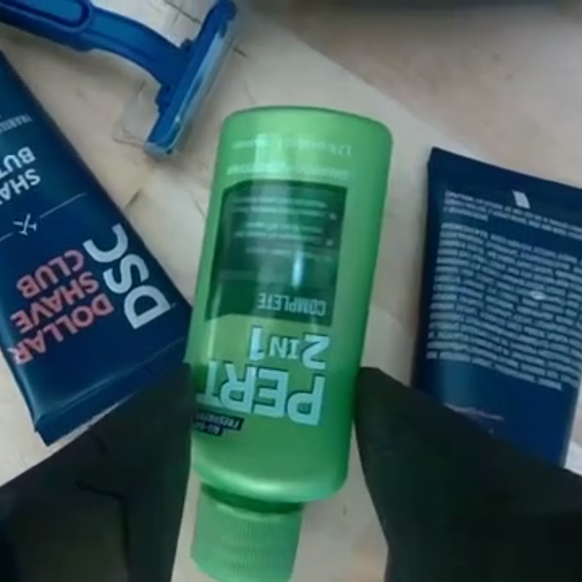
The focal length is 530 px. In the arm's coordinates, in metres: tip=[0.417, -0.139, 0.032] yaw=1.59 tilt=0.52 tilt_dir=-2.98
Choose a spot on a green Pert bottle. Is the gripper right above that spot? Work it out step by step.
Green Pert bottle: at (278, 307)
Where the gripper would land: (274, 387)
Gap right in the picture ≈ 0.001 m
Gap up in the picture ≈ 0.015 m
Picture right, in the arm's axes = (cos(yaw), sin(yaw)) = (cos(1.59), sin(1.59)) = (-0.019, 1.000)
Picture up, in the arm's axes = (-sin(yaw), cos(yaw)) = (-1.000, -0.019)
Move = gap right * picture right + gap up * picture up = 0.001 * (-0.019, 1.000) + 0.015 * (-1.000, -0.019) = (-0.015, 0.001) m
Target = tip + move = (0.417, -0.139) + (-0.015, 0.001) = (0.402, -0.138) m
Length of the move = sqrt((-0.015)^2 + 0.001^2) = 0.015 m
Lined up (within 0.02 m)? 0.015 < 0.02, so yes
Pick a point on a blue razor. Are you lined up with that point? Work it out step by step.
Blue razor: at (173, 57)
Where the gripper would land: (274, 387)
Gap right in the picture ≈ -0.022 m
Gap up in the picture ≈ 0.075 m
Picture right, in the arm's axes = (cos(yaw), sin(yaw)) = (cos(1.59), sin(1.59)) = (-0.019, 1.000)
Picture up, in the arm's axes = (-sin(yaw), cos(yaw)) = (-1.000, -0.019)
Move = gap right * picture right + gap up * picture up = -0.022 * (-0.019, 1.000) + 0.075 * (-1.000, -0.019) = (-0.075, -0.023) m
Target = tip + move = (0.417, -0.139) + (-0.075, -0.023) = (0.342, -0.162) m
Length of the move = sqrt((-0.075)^2 + (-0.023)^2) = 0.078 m
Lined up (within 0.02 m)? 0.078 >= 0.02, so no
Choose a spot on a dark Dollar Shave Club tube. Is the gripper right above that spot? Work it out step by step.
Dark Dollar Shave Club tube: at (12, 210)
Where the gripper would land: (274, 387)
Gap right in the picture ≈ -0.052 m
Gap up in the picture ≈ 0.036 m
Picture right, in the arm's axes = (cos(yaw), sin(yaw)) = (cos(1.59), sin(1.59)) = (-0.019, 1.000)
Picture up, in the arm's axes = (-sin(yaw), cos(yaw)) = (-1.000, -0.019)
Move = gap right * picture right + gap up * picture up = -0.052 * (-0.019, 1.000) + 0.036 * (-1.000, -0.019) = (-0.035, -0.053) m
Target = tip + move = (0.417, -0.139) + (-0.035, -0.053) = (0.382, -0.192) m
Length of the move = sqrt((-0.035)^2 + (-0.053)^2) = 0.064 m
Lined up (within 0.02 m)? 0.064 >= 0.02, so no
